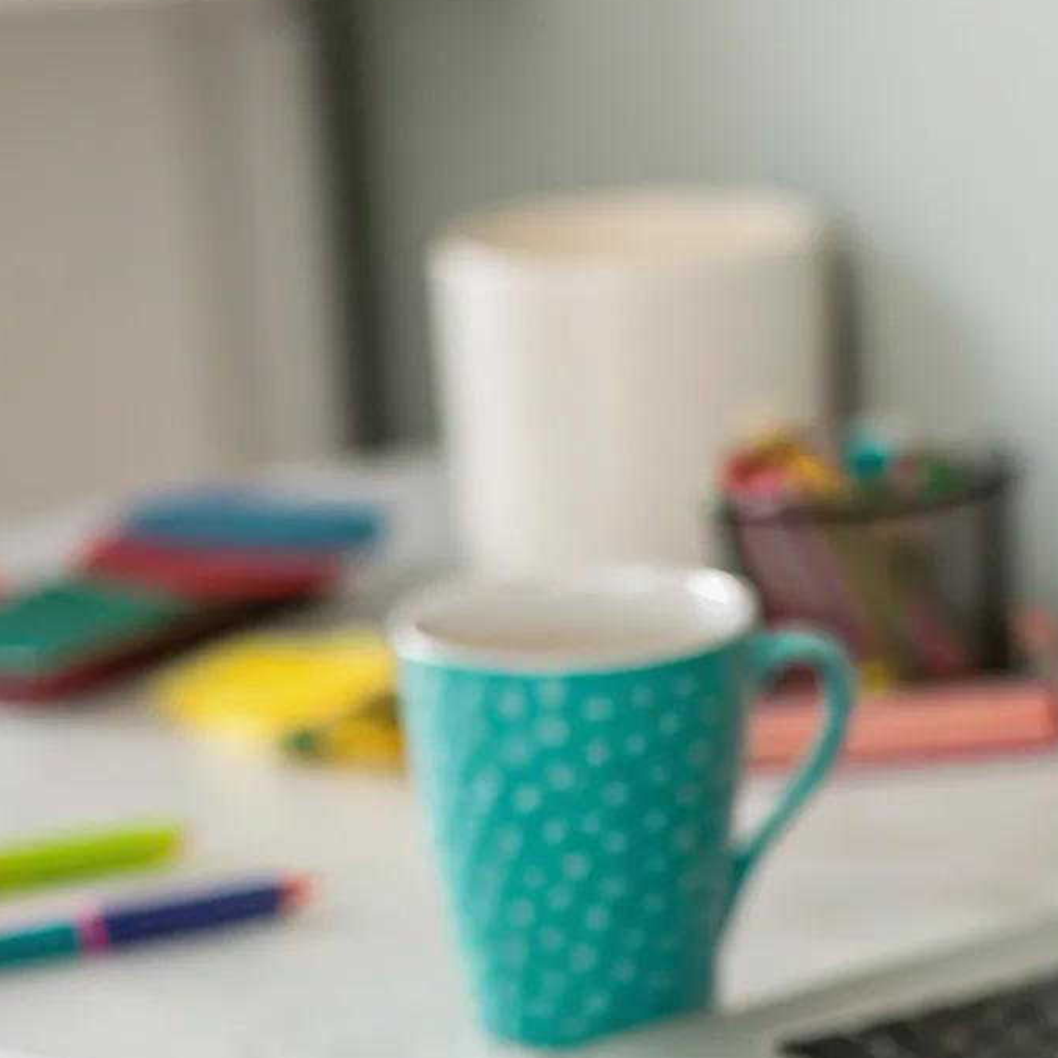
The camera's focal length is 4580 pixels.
So how far away from us is the mesh pencil holder near (890, 564) in this picture? Tell me briefly. Answer: 1.42m, roughly.
The teal polka dot mug near (597, 784): how wide? Tell me briefly. Answer: Best guess: 0.12m.
How far is the teal polka dot mug near (597, 784) from me, looking through this camera? Tell me briefly. Answer: Looks like 1.10m.
Grasp planning: width of the mesh pencil holder near (890, 564)? Tell me briefly. Answer: Approximately 0.09m.
